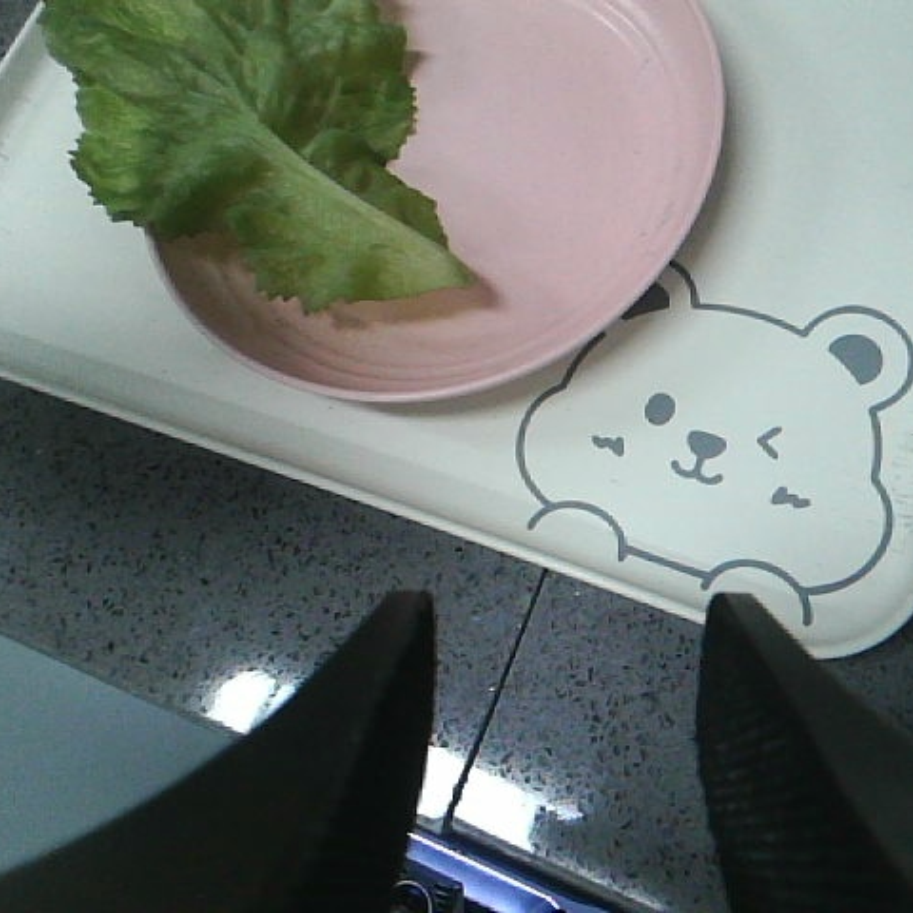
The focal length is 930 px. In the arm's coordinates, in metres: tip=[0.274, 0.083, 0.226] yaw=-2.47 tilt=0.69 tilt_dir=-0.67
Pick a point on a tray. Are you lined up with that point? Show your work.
Tray: at (759, 436)
Where the gripper would land if lowered straight down: (656, 690)
Gap right in the image ≈ 0.031 m
Gap up in the image ≈ 0.073 m
Image right, in the arm's axes = (cos(yaw), sin(yaw)) = (cos(-2.47), sin(-2.47)) = (-0.783, -0.622)
Image up, in the arm's axes = (-sin(yaw), cos(yaw)) = (0.622, -0.783)
Move = gap right * image right + gap up * image up = 0.031 * (-0.783, -0.622) + 0.073 * (0.622, -0.783) = (0.021, -0.076) m
Goal = tip + move = (0.274, 0.083) + (0.021, -0.076) = (0.295, 0.007) m
Distance to move = sqrt(0.021^2 + (-0.076)^2) = 0.079 m
Lined up (within 0.02 m)? 0.079 >= 0.02, so no
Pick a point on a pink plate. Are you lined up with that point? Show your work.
Pink plate: at (565, 143)
Where the gripper would land if lowered straight down: (656, 690)
Gap right in the image ≈ -0.029 m
Gap up in the image ≈ 0.182 m
Image right, in the arm's axes = (cos(yaw), sin(yaw)) = (cos(-2.47), sin(-2.47)) = (-0.783, -0.622)
Image up, in the arm's axes = (-sin(yaw), cos(yaw)) = (0.622, -0.783)
Move = gap right * image right + gap up * image up = -0.029 * (-0.783, -0.622) + 0.182 * (0.622, -0.783) = (0.136, -0.124) m
Goal = tip + move = (0.274, 0.083) + (0.136, -0.124) = (0.410, -0.041) m
Distance to move = sqrt(0.136^2 + (-0.124)^2) = 0.184 m
Lined up (within 0.02 m)? 0.184 >= 0.02, so no
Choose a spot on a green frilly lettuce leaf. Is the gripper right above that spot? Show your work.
Green frilly lettuce leaf: at (250, 118)
Where the gripper would land if lowered straight down: (656, 690)
Gap right in the image ≈ -0.130 m
Gap up in the image ≈ 0.180 m
Image right, in the arm's axes = (cos(yaw), sin(yaw)) = (cos(-2.47), sin(-2.47)) = (-0.783, -0.622)
Image up, in the arm's axes = (-sin(yaw), cos(yaw)) = (0.622, -0.783)
Move = gap right * image right + gap up * image up = -0.130 * (-0.783, -0.622) + 0.180 * (0.622, -0.783) = (0.214, -0.060) m
Goal = tip + move = (0.274, 0.083) + (0.214, -0.060) = (0.488, 0.023) m
Distance to move = sqrt(0.214^2 + (-0.060)^2) = 0.222 m
Lined up (within 0.02 m)? 0.222 >= 0.02, so no
